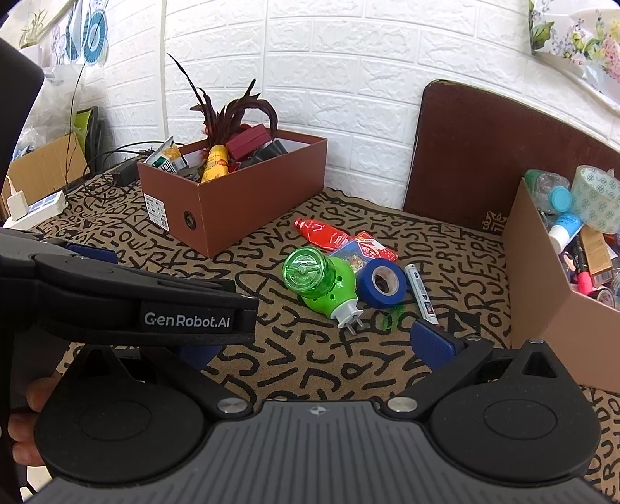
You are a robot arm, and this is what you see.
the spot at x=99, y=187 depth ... 54.6 centimeters
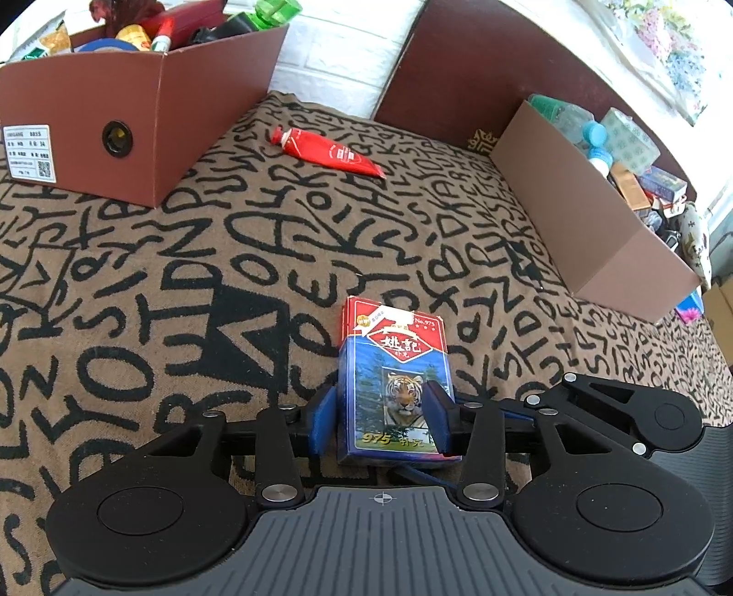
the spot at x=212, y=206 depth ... 20.8 centimeters
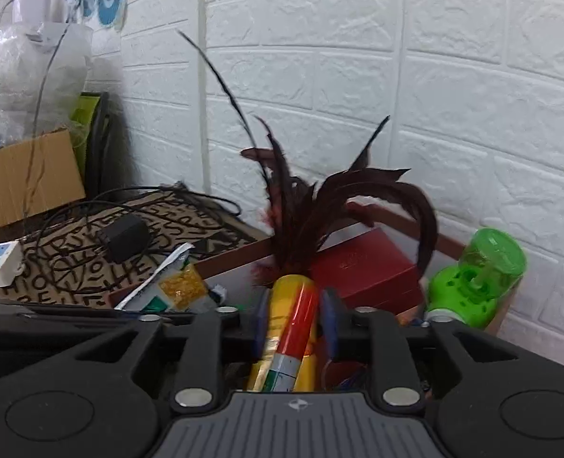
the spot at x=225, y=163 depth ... 55.3 centimeters
